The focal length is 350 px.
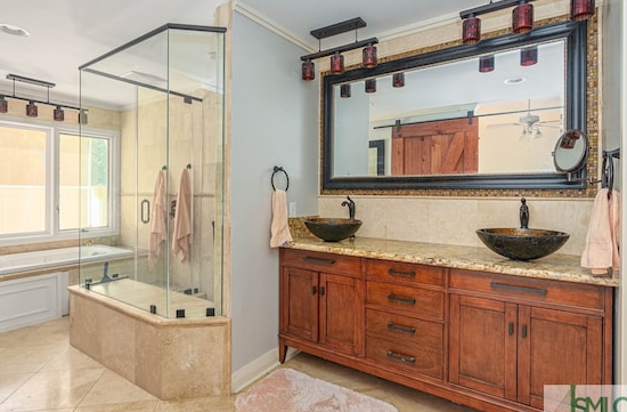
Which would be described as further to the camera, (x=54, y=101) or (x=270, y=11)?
(x=54, y=101)

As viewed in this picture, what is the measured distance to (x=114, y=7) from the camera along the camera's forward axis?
7.34 feet

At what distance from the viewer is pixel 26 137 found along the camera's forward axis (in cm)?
385

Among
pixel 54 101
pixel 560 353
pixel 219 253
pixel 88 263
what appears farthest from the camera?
pixel 54 101

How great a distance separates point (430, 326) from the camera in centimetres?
210

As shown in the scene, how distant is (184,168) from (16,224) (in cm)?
278

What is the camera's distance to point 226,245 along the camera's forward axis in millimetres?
2312

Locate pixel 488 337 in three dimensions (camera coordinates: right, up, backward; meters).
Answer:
(0.92, -0.69, -1.95)

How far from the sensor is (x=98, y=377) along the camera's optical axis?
2474 mm

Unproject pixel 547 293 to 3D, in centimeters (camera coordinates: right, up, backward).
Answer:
(113, -42, -180)

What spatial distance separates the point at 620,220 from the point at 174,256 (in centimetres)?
251

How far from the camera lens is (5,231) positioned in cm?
372

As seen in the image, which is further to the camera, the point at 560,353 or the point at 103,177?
the point at 103,177

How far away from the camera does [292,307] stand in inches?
104

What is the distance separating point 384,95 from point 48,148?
12.8ft

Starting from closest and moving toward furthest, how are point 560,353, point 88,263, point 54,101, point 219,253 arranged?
point 560,353 → point 219,253 → point 88,263 → point 54,101

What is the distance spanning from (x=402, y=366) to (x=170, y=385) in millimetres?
1445

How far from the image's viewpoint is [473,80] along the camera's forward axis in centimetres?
251

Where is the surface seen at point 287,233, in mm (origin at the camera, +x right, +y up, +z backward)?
(-194, -200, -2625)

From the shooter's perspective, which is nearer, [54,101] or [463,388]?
[463,388]

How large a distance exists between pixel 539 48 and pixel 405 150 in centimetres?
103

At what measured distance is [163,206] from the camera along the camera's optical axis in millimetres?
2604

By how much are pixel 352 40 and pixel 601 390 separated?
2.62 metres
